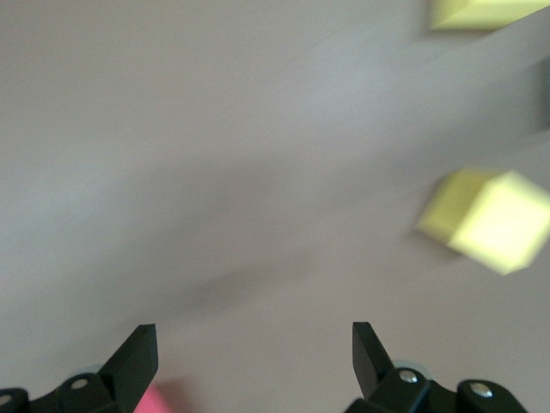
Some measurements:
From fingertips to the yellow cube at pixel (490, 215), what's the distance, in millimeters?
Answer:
216 mm.
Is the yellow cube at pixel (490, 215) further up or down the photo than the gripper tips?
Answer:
Up.
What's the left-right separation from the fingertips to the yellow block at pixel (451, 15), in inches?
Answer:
6.4 in to the right.
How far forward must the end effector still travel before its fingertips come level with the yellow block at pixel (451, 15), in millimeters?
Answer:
144 mm.
